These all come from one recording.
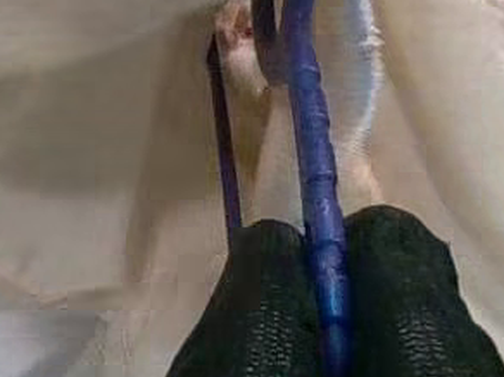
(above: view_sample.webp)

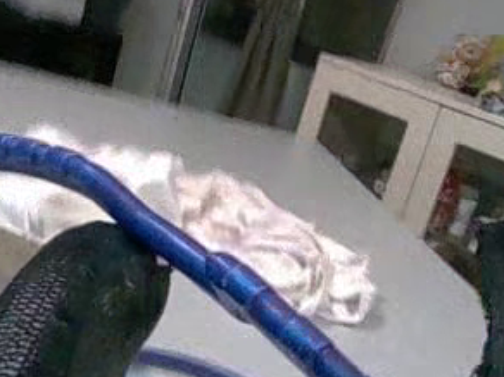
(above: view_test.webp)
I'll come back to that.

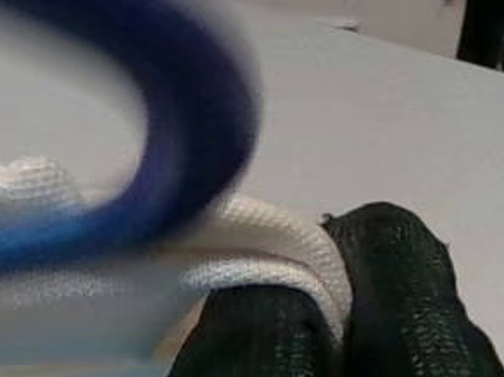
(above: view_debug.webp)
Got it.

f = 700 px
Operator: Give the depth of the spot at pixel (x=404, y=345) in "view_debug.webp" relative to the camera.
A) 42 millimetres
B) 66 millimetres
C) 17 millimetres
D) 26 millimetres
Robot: B)
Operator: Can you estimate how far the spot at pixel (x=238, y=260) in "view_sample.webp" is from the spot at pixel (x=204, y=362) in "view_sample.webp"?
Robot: 18 millimetres
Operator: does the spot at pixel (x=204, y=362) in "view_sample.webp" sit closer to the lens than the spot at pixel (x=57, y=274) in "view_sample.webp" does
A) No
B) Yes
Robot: B)
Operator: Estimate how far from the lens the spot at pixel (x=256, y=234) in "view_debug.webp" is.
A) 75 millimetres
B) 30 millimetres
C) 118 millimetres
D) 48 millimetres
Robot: A)
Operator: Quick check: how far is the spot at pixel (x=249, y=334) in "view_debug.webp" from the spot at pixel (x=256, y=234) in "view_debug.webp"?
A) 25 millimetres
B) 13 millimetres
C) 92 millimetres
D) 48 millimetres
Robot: B)
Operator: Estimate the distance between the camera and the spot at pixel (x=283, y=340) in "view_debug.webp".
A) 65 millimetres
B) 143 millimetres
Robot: A)
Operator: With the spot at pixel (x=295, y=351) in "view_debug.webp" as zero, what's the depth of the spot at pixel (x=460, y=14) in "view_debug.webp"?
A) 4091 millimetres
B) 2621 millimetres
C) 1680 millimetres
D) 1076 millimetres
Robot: D)
